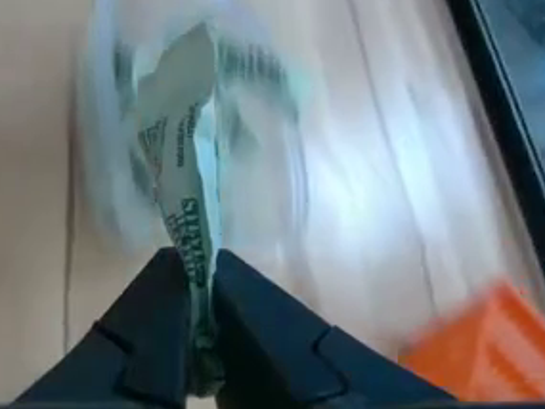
> I want to know how far the point at (402, 343) is from the camera. Report lengths in metres. Roughly is fine.
0.35 metres.
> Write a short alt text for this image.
A black gripper holds a crinkled pale green packet over a light wooden surface.
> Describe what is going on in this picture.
Two dark gripper fingers are holding a thin, pale green packet with printed text above a light wood-look surface. A blurry, clear container sits behind the packet. Part of a bright orange object shows at the lower right, and a dark-edged item is at the upper right.
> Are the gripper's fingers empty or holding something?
Holding something
